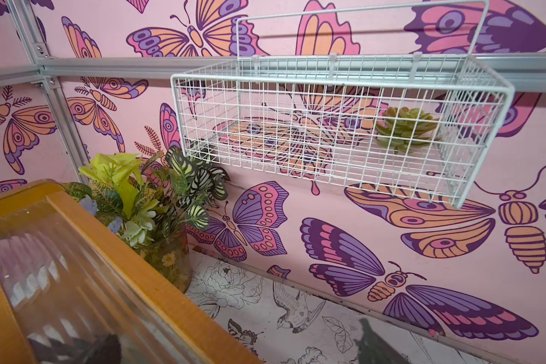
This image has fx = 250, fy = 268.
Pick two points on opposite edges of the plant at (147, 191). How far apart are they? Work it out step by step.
Real size ≈ 15.5 cm
Edge pixels: (144, 160), (152, 242)
Size in pixels = √((152 − 144)² + (242 − 160)²) = 82 px
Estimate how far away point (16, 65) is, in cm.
55.5
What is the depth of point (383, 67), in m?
0.29
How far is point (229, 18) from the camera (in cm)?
37.7
